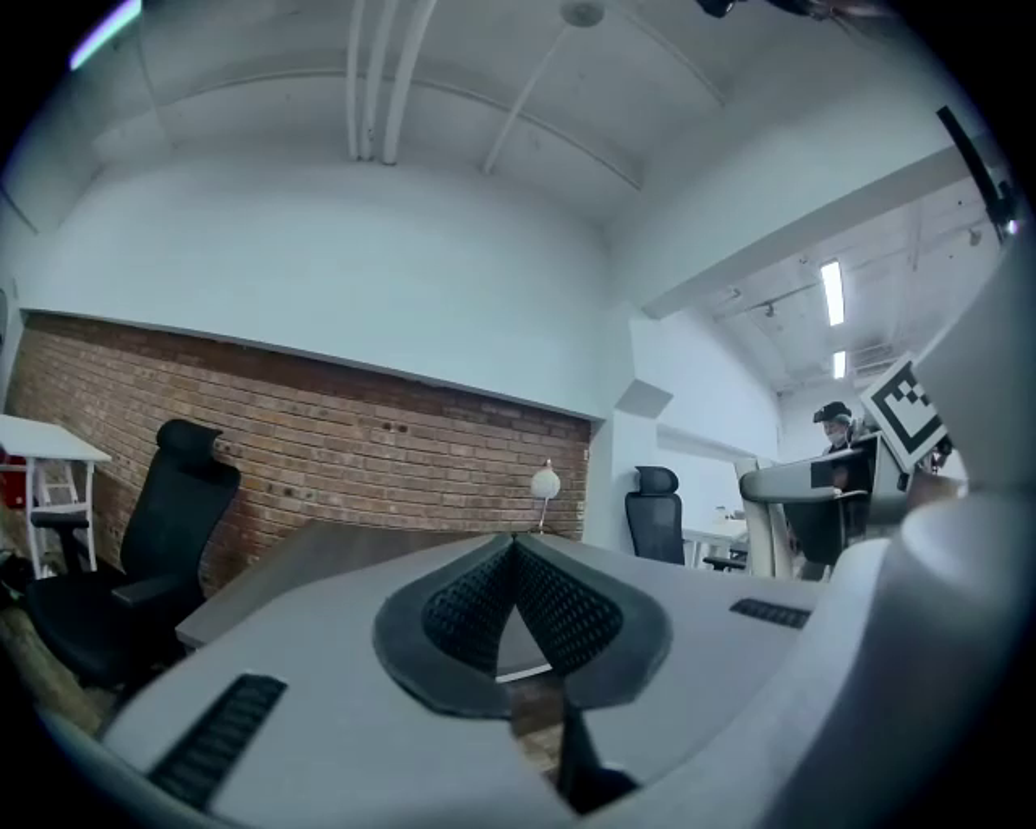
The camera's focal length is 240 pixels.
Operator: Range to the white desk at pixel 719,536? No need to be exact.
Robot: 54 inches.
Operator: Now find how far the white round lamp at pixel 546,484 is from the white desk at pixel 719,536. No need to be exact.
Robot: 60 inches.
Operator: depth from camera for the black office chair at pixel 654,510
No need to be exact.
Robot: 45 inches.
